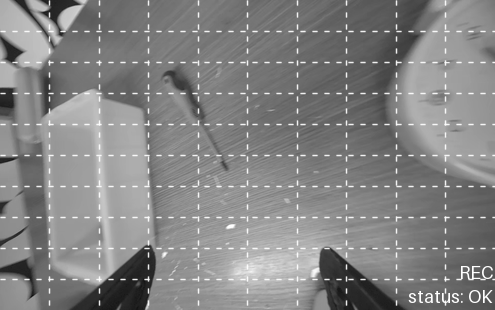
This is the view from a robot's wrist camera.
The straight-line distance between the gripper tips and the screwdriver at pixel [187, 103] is 19.6 centimetres.
